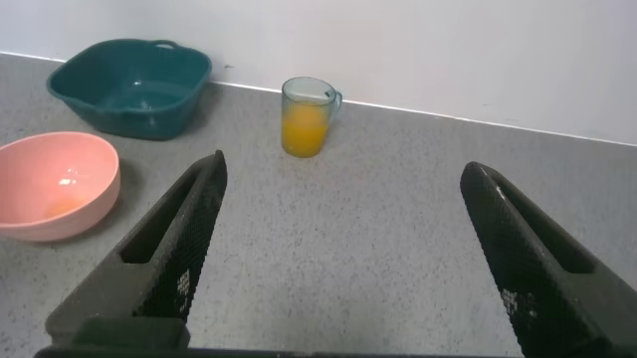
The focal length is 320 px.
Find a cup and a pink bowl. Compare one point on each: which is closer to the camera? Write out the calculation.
Cup: pixel (307, 117), depth ≈ 48.6 cm
Pink bowl: pixel (56, 184), depth ≈ 41.2 cm
Compare the depths: 41.2 < 48.6
Answer: pink bowl
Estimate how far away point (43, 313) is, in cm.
32.9
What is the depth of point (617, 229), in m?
0.536
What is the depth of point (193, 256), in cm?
9.2
